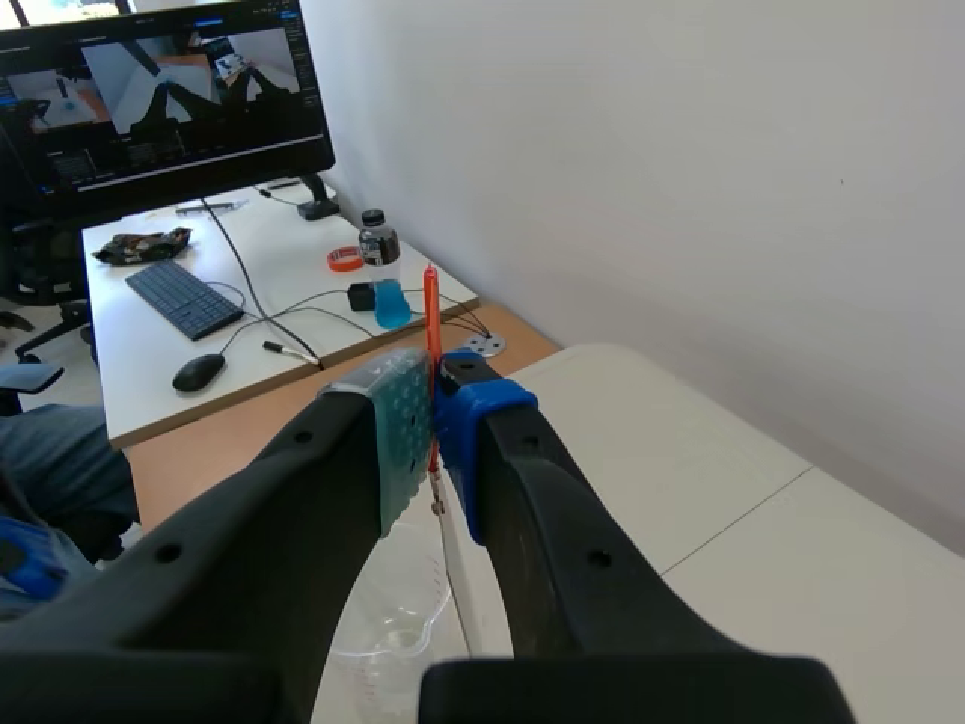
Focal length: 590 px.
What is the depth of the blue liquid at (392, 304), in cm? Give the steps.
Actual span ≈ 9.0 cm
Edges: (391, 280), (394, 327)
Span in pixels = √((394 − 391)² + (327 − 280)²) = 47 px
Depth = focal length × actual span / span in pixels = 590 × 9.0 / 47 = 113.0 cm
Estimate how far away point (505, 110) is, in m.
0.94
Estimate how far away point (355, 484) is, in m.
0.10
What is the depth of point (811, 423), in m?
0.68
